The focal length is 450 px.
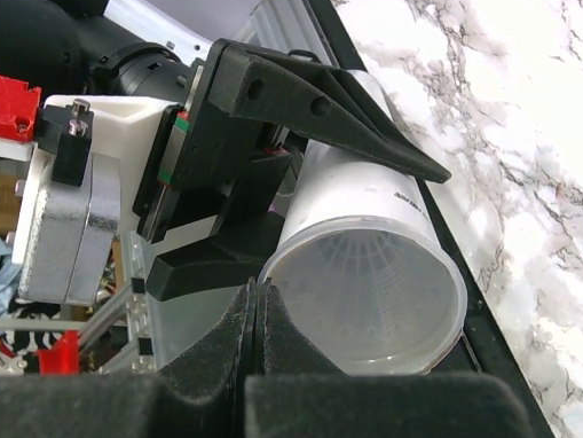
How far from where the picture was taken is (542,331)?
34.3cm

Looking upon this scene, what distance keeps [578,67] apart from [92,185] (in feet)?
1.259

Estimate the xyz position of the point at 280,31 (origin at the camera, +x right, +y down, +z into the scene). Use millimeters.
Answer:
(-17, -275, 666)

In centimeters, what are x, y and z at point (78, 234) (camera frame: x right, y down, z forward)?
(-6.3, 0.5, 13.0)

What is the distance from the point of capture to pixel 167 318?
2.417 feet

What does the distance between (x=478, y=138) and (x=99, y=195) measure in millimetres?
367

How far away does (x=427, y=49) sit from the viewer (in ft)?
1.545

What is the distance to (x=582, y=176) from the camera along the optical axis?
34.6cm

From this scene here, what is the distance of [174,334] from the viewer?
2.338ft

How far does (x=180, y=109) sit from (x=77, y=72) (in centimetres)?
6.5

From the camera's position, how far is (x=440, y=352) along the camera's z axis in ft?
0.546

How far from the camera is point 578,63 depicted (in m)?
0.364

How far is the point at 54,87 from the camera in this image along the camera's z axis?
191mm

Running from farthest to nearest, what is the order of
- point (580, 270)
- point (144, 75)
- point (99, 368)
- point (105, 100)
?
point (99, 368) > point (580, 270) > point (144, 75) > point (105, 100)

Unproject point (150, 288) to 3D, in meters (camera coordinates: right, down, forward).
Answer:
(-0.062, 0.030, 0.194)

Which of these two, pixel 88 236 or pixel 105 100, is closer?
pixel 88 236

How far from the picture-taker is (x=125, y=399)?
1.26 inches

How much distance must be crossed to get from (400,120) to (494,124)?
0.102 m

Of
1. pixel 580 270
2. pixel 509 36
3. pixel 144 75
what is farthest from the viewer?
pixel 509 36

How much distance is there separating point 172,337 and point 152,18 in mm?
479

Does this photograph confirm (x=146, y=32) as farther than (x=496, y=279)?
Yes

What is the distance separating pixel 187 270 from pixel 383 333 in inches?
3.39

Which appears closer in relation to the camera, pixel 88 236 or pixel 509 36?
pixel 88 236
